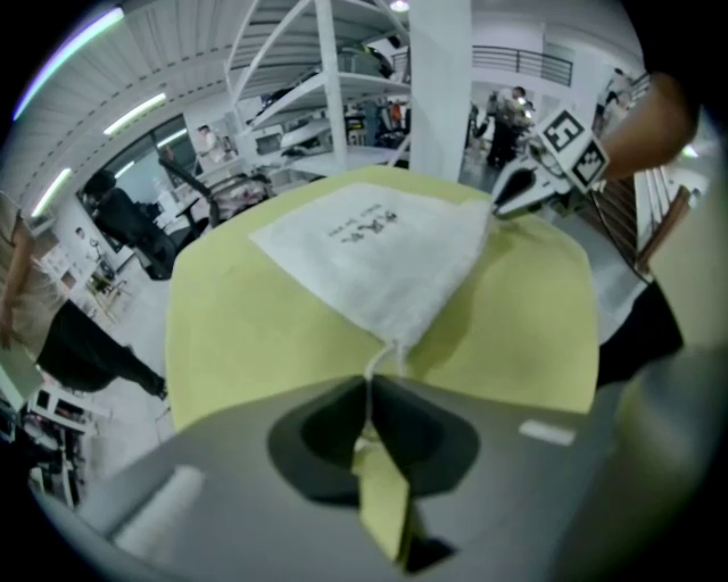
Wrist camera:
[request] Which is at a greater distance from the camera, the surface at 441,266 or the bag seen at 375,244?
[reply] The more distant is the bag seen at 375,244.
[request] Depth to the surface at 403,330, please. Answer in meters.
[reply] I'd estimate 0.134 meters.
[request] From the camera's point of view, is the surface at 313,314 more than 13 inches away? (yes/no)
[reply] No
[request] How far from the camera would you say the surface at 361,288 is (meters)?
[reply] Its depth is about 0.164 meters.
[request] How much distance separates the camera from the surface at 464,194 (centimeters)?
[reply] 31.6 centimeters from the camera.
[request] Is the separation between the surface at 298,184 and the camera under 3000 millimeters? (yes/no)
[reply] Yes
